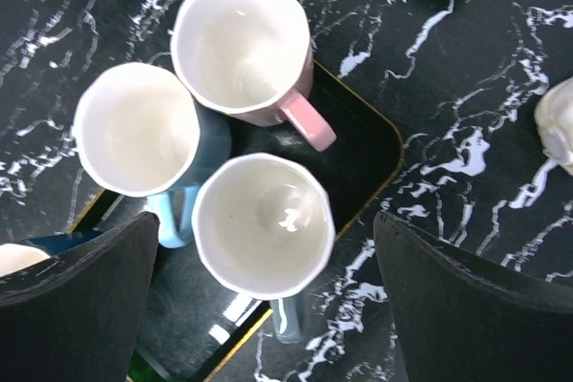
To line the cup up with the gripper, the robot's other arm would have to move it in this image to the right.
Vertical direction in the photo, the handle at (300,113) to the cup: up.
The sideways direction that takes the gripper toward the handle is right.
